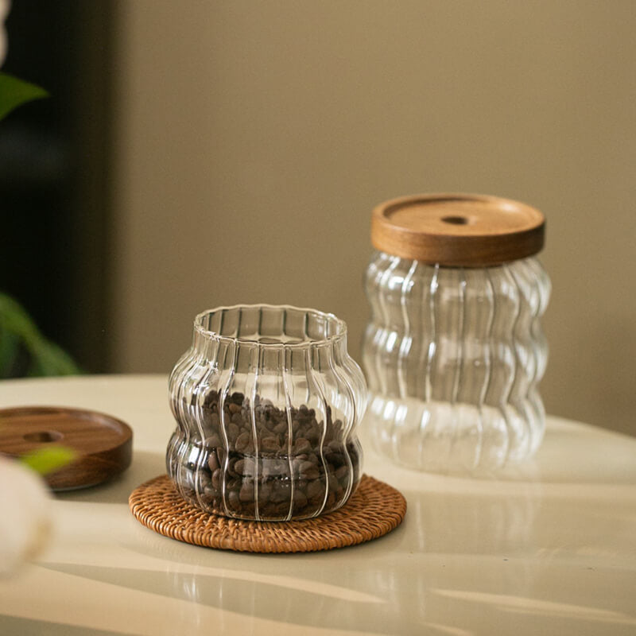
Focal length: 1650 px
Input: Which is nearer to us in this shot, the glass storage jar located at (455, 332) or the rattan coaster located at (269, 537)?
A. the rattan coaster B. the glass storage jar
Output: A. the rattan coaster
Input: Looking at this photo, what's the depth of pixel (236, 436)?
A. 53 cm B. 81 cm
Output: B. 81 cm
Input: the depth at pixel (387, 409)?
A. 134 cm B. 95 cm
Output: B. 95 cm
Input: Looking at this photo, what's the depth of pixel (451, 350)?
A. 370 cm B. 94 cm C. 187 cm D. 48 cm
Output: B. 94 cm
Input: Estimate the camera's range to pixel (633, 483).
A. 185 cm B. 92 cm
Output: B. 92 cm
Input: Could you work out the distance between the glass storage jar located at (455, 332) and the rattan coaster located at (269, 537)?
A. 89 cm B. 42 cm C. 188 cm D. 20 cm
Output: D. 20 cm
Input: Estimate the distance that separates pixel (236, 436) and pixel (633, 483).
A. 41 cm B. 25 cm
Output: B. 25 cm
